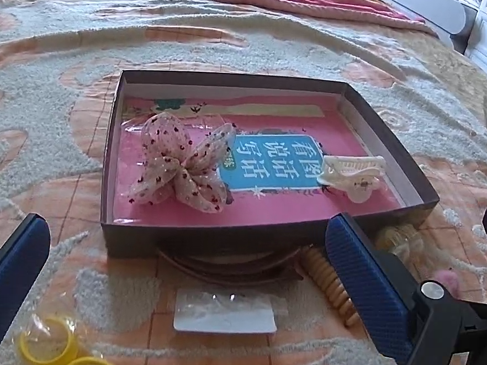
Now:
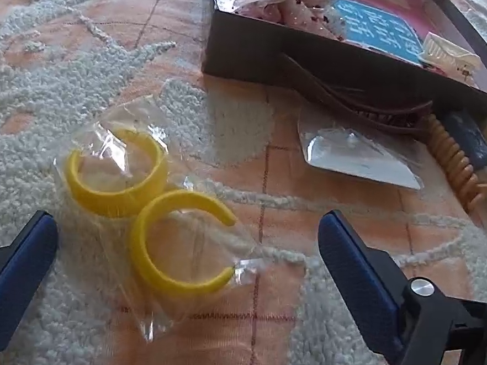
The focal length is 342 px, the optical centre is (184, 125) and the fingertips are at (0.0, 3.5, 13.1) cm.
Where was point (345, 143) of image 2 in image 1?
[215, 301]
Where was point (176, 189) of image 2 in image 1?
[84, 355]
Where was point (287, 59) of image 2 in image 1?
[162, 250]
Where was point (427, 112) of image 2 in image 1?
[297, 256]
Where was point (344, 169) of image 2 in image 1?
[207, 328]
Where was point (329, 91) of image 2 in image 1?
[199, 270]
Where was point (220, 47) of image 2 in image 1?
[113, 244]
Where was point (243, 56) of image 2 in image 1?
[132, 250]
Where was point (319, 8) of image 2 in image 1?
[205, 175]
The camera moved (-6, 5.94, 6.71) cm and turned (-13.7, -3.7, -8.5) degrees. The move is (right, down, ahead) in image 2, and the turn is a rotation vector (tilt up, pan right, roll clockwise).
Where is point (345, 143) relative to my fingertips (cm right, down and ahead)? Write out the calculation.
Same point in image 1: (215, 301)
Lens distortion: too large to triangulate
Depth ≈ 15.0 cm
Right of the camera ≈ 7.6 cm
Down from the camera ≈ 0.9 cm
Offset = (right, down, depth) - fingertips = (7.6, 0.9, 15.0) - (0.0, 3.5, 13.1) = (7.6, -2.6, 1.9) cm
Would closing now pinch that exact spot? no
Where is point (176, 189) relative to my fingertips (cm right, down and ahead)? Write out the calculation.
Same point in image 1: (84, 355)
Lens distortion: too large to triangulate
Depth ≈ 12.6 cm
Right of the camera = (x - centre x) * depth / focal length = (176 - 184) * 12.6 / 342 = -0.3 cm
Down from the camera = (y - centre y) * depth / focal length = (189 - 125) * 12.6 / 342 = 2.4 cm
Offset = (right, down, depth) - fingertips = (-0.3, 2.4, 12.6) - (0.0, 3.5, 13.1) = (-0.3, -1.1, -0.5) cm
Would closing now pinch that exact spot? maybe
